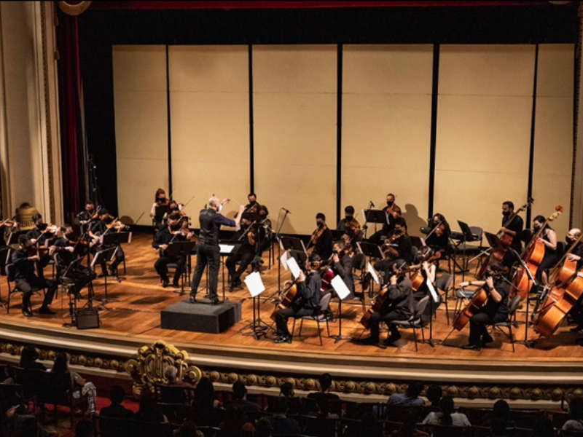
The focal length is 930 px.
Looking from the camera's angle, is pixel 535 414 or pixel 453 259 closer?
pixel 535 414

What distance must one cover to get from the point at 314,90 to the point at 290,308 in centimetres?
592

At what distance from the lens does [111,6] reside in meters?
15.4

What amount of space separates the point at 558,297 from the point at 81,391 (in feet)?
18.0

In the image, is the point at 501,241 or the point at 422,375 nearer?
the point at 422,375

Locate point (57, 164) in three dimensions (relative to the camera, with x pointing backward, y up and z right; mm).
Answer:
(-16060, 923, -4037)

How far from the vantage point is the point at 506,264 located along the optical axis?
12.5m

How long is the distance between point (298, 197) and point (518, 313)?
5.30 m

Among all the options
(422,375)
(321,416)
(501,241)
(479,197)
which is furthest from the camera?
(479,197)

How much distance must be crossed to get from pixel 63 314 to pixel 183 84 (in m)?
5.77

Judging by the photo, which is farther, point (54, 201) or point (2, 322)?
point (54, 201)

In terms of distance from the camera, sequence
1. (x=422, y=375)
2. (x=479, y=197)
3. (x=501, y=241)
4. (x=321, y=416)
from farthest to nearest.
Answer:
1. (x=479, y=197)
2. (x=501, y=241)
3. (x=422, y=375)
4. (x=321, y=416)

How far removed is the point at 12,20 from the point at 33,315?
5.47 metres

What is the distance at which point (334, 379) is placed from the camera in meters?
10.5

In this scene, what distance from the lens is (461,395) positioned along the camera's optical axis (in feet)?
33.9

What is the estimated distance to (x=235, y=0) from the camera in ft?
48.2

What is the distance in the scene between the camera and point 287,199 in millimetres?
16563

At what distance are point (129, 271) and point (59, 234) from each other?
212 cm

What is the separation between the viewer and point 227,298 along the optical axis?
1307 cm

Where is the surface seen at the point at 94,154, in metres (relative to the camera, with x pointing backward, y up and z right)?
(-17.36, 1.19, -3.67)

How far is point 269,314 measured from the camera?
1230cm

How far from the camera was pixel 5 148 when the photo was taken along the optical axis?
15442 millimetres

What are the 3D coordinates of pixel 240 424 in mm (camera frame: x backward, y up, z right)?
(-8058, -1775, -437)
